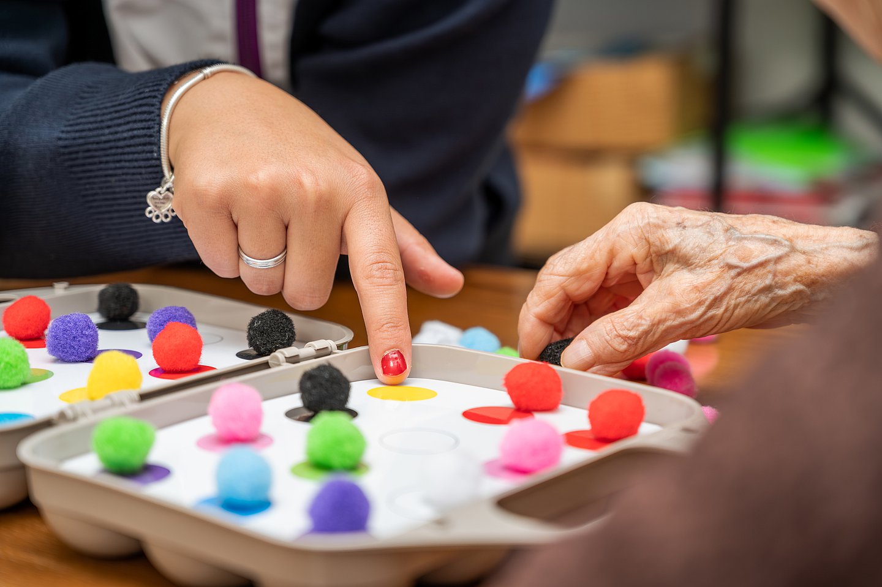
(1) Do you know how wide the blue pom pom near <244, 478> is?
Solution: 23 mm
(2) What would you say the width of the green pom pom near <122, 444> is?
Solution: 25 mm
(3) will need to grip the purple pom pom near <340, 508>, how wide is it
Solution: 21 mm
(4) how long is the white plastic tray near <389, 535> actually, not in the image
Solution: 252 mm
